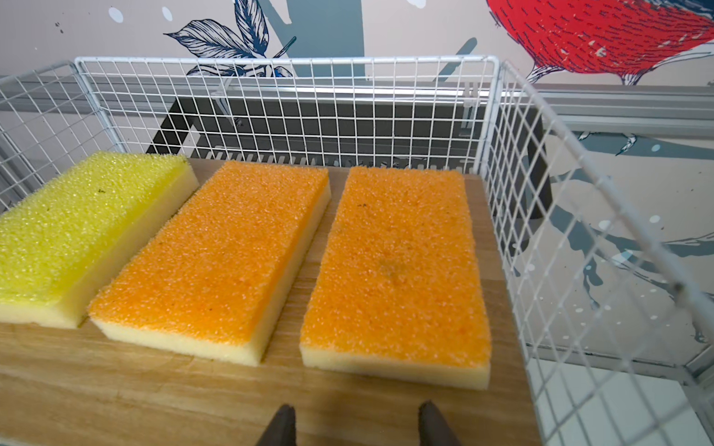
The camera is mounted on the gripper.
Question: How far away from the viewer does the surface at (122, 52) sit in centimeters?
Answer: 42.3cm

Question: Depth to the surface at (83, 397), please. (in centimeters)
Answer: 11.6cm

Question: Looking at this photo, would you say the surface at (95, 244) is nearer to the camera than the surface at (693, 54)? Return a boolean.
Answer: True

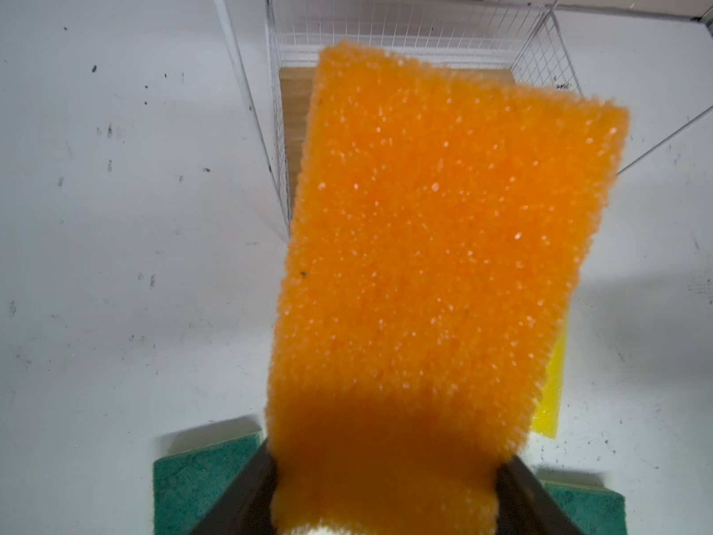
Question: How far away from the viewer does the surface at (351, 213) sit in centimeters?
Answer: 6.3cm

Question: Depth to the surface at (181, 317), please. (in centimeters)
Answer: 27.1cm

Question: Looking at this photo, would you say the surface at (160, 380) is nearer to the camera than the surface at (517, 204)? Return a boolean.
Answer: False

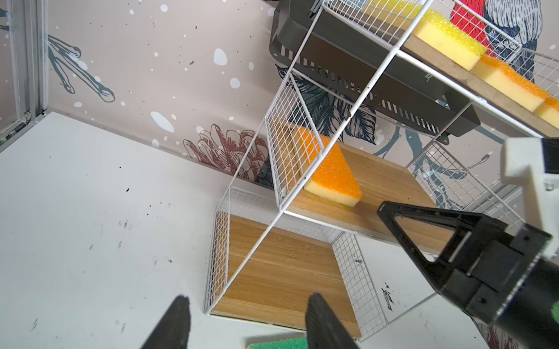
Question: How far away from the viewer does the surface at (120, 251) sit in centimeters?
Answer: 38.4cm

Question: Depth to the surface at (296, 255), please. (in centimeters)
Answer: 56.3cm

Question: Looking at this photo, would you say the surface at (385, 151) is nearer to the camera than the surface at (165, 91)? Return a boolean.
Answer: False

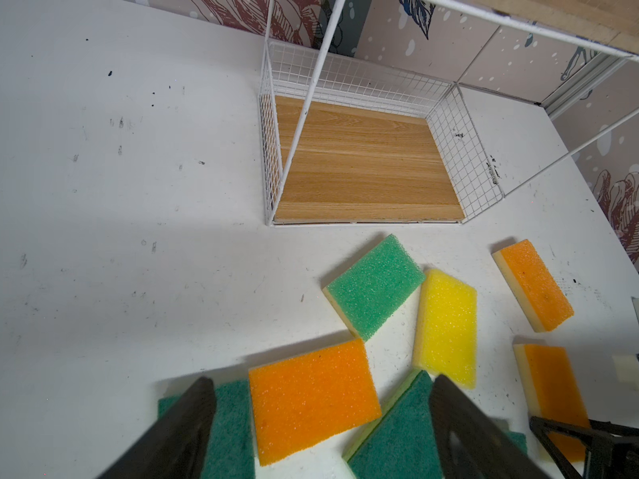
Question: How far away from the viewer does the surface at (488, 244) sit in centimeters?
Answer: 42.5cm

Question: Depth to the surface at (257, 224), please. (in centimeters)
Answer: 31.7cm

Question: Looking at this photo, would you say the surface at (457, 210) is nearer to the camera than the surface at (204, 229)? Return a boolean.
Answer: False

